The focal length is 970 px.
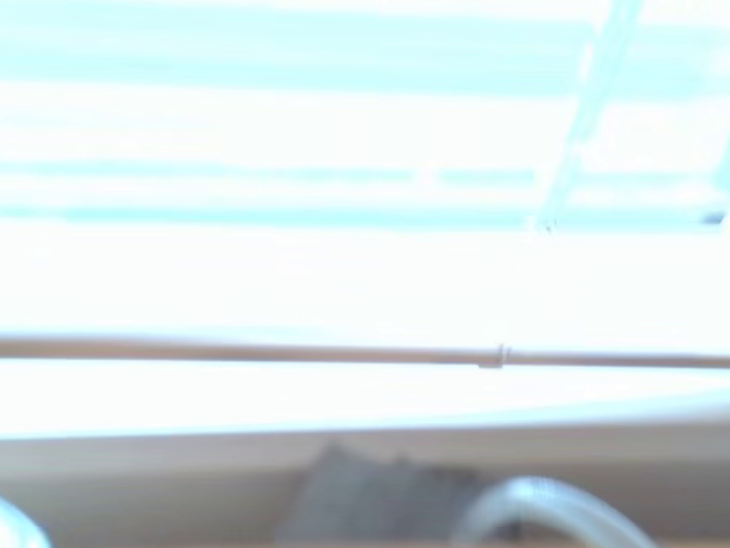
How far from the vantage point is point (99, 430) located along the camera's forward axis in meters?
0.476

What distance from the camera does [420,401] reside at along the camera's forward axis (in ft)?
1.642

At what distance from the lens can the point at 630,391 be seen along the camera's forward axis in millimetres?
511

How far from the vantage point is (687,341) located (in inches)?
20.01

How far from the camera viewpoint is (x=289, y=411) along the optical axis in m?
0.493

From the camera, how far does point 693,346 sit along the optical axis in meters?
0.510

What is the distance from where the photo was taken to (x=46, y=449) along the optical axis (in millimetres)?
471
